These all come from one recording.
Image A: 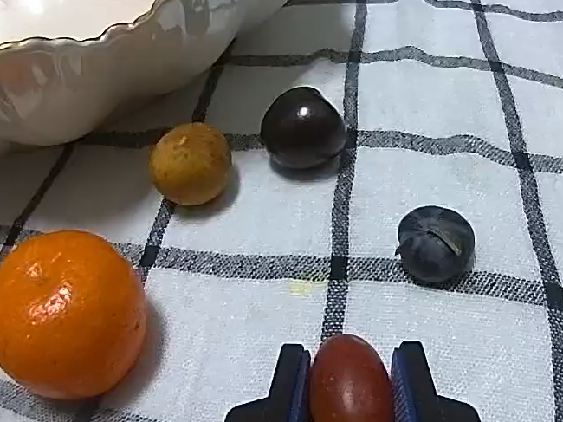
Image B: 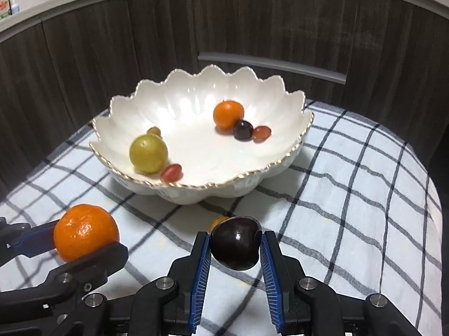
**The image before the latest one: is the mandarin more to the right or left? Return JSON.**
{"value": "left"}

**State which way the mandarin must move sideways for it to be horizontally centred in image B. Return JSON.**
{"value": "right"}

